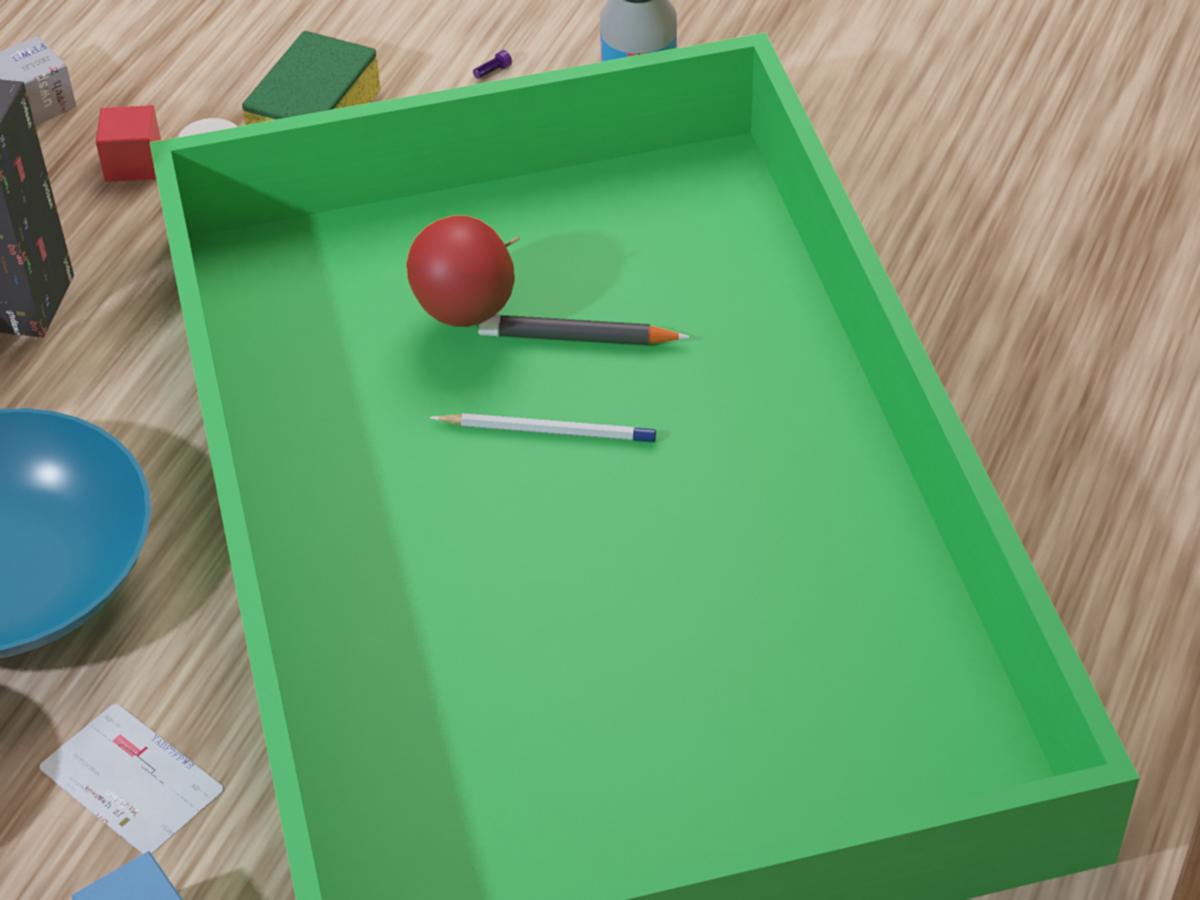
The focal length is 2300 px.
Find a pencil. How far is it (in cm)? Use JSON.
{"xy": [551, 427], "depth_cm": 134.5}
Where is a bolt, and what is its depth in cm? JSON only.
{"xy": [493, 64], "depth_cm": 157.8}
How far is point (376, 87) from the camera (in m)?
1.56
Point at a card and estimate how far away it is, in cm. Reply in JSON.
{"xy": [131, 779], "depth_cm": 119.5}
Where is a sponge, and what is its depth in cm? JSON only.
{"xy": [314, 79], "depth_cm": 152.8}
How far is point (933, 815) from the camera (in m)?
1.08
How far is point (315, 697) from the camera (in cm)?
122.5
